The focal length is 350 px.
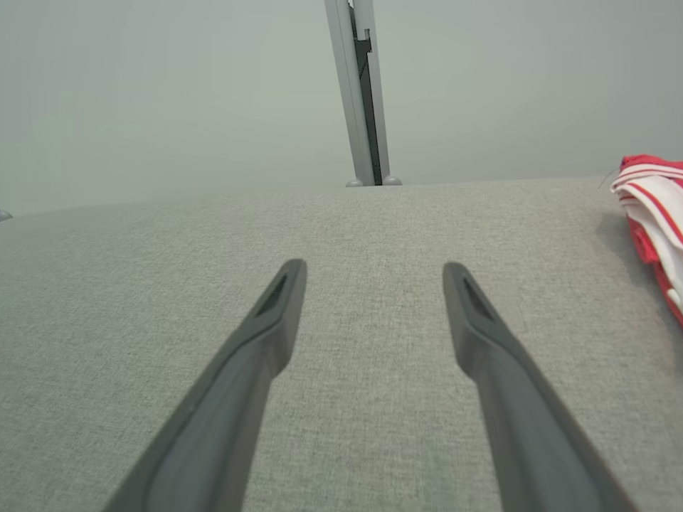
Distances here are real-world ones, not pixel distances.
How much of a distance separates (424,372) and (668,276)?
151mm

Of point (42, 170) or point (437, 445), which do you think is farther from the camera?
point (42, 170)

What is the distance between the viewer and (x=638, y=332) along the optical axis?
17.7 centimetres

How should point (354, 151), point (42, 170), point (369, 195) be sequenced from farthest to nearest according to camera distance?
point (42, 170) > point (354, 151) > point (369, 195)

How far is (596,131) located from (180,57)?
756 millimetres

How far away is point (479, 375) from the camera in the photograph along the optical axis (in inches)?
3.05

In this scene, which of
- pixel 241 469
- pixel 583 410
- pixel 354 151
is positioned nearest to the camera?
pixel 241 469

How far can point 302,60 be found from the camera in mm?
614

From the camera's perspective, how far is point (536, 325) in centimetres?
19.3

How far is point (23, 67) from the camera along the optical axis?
0.72 m

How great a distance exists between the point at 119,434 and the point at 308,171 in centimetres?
60.7

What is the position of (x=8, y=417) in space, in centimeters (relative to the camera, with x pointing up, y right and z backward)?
(-9.3, -19.2, -21.2)

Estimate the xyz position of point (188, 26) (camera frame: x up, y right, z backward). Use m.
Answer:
(0.397, -0.264, -0.619)

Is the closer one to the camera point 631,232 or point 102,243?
point 631,232

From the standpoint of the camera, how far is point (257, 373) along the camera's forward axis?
7.6cm

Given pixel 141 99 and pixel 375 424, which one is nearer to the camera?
pixel 375 424

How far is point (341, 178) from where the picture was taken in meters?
0.73

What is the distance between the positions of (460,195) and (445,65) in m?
0.34

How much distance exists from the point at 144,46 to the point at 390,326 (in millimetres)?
720

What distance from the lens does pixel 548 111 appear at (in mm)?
569

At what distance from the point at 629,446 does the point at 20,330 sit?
39.5cm

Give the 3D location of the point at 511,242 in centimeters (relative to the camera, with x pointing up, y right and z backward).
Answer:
(1.0, 13.2, -26.2)

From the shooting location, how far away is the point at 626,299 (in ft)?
0.64
